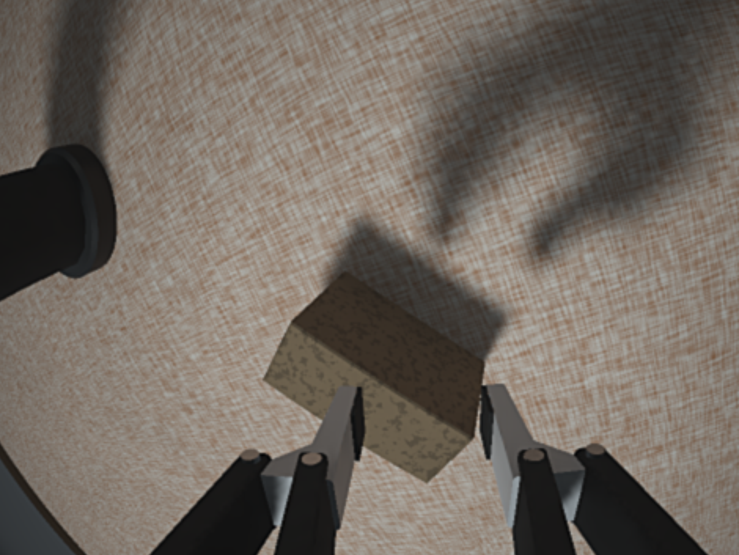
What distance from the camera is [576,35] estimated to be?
14.2 centimetres

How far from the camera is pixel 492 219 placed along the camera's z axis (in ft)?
0.587

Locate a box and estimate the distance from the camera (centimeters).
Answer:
(390, 370), 16.3 centimeters

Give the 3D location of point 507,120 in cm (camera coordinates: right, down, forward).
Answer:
(5.5, -6.4, 16.3)

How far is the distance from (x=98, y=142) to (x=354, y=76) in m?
0.177

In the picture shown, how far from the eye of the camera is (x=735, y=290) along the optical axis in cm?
15.1

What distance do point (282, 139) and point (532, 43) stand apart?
119 millimetres

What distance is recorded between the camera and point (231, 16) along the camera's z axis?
18.2cm

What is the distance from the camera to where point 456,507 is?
0.798ft

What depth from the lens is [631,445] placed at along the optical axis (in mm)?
193

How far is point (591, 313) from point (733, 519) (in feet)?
0.672

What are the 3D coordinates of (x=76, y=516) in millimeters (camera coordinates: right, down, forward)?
(-467, 359, 502)

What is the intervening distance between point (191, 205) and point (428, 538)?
0.260m

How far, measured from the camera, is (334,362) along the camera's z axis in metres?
0.157

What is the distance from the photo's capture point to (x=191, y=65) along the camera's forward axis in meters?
0.198
